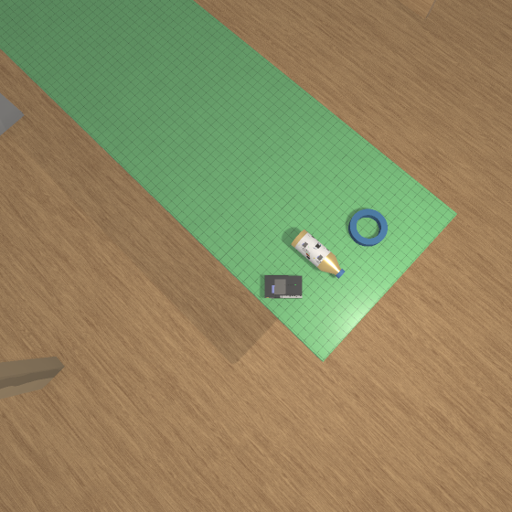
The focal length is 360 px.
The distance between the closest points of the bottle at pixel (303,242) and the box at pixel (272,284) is 1.9 inches.
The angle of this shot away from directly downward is 12 deg.
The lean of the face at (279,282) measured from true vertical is 90 deg.
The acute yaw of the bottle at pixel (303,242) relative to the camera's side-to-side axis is 43 deg.
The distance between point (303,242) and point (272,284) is 6.1 inches.
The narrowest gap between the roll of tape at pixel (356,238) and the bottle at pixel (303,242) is 3.4 inches.
